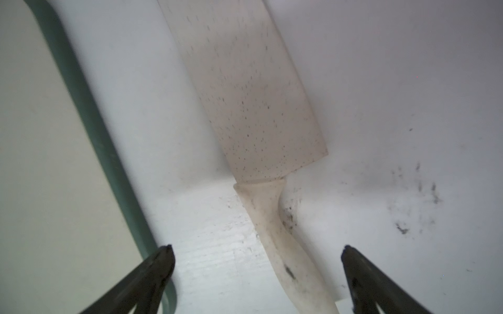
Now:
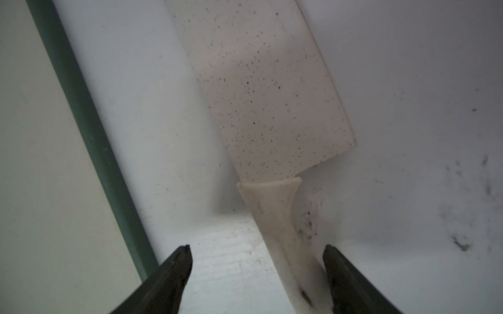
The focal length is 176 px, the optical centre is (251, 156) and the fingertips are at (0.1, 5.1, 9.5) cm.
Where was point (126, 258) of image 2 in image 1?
[131, 252]
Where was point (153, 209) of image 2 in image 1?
[157, 207]
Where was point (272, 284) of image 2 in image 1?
[261, 266]
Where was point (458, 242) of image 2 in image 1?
[400, 227]
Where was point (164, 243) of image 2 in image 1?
[168, 236]
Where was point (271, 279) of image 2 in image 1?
[260, 262]
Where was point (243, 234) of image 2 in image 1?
[236, 227]
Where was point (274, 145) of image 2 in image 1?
[264, 153]
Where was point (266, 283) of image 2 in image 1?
[255, 266]
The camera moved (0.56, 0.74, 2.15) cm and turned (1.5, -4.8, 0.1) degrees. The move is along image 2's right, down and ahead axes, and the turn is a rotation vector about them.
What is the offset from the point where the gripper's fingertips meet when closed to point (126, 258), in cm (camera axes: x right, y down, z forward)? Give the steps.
In image 1: (131, 252)
Lens distortion: small
Without the rotation = (131, 252) rotated by (-1.5, 4.8, -0.1) degrees = (150, 253)
Parallax in x = 150 - 126 = 24 px
Pixels from centre = 150 - 251 = -101 px
Depth = (focal length * move right - pixels from centre * move ahead) / parallax = (176 * 0.56 - (-101) * 2.15) / 24 = (98.56 - (-217.15)) / 24 = 315.71 / 24 = 13.2 cm
Right of the camera: about -9.3 cm
Down from the camera: about 7.2 cm
From the fingertips = (right, down, depth) - fingertips = (-9.3, 7.2, 13.2) - (0.1, 5.1, 9.5) = (-9.4, 2.1, 3.7) cm
Would the fingertips close on that exact spot? no
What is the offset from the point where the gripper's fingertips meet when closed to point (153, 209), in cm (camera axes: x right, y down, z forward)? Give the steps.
In image 1: (157, 207)
Lens distortion: small
Without the rotation = (157, 207) rotated by (-1.5, 4.8, -0.1) degrees = (175, 210)
Parallax in x = 175 - 153 = 22 px
Pixels from centre = 175 - 251 = -76 px
Depth = (focal length * move right - pixels from centre * move ahead) / parallax = (176 * 0.56 - (-76) * 2.15) / 22 = (98.56 - (-163.4)) / 22 = 261.96 / 22 = 11.9 cm
Right of the camera: about -6.6 cm
Down from the camera: about 3.3 cm
From the fingertips = (right, down, depth) - fingertips = (-6.6, 3.3, 11.9) - (0.1, 5.1, 9.5) = (-6.7, -1.8, 2.4) cm
Would the fingertips close on that exact spot? no
